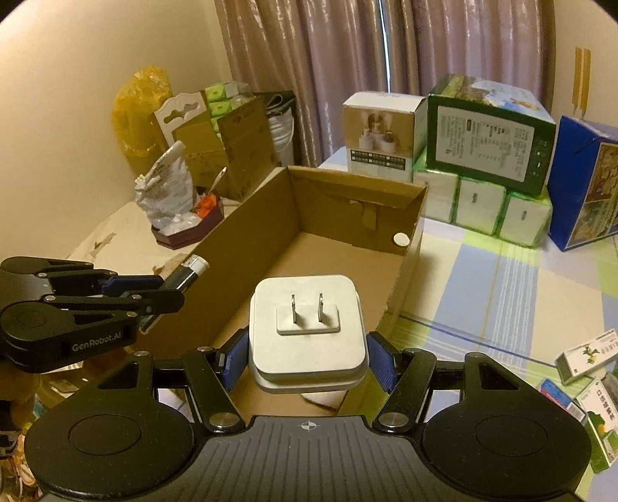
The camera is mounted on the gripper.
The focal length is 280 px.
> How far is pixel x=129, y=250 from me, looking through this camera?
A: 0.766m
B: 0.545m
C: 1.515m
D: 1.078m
D
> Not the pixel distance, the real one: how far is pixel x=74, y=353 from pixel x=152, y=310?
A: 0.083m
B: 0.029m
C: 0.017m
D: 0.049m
A
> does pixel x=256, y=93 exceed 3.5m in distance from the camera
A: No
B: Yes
A
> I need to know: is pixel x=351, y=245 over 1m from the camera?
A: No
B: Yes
A
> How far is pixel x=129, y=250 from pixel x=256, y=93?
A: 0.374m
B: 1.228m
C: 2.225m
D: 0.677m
B
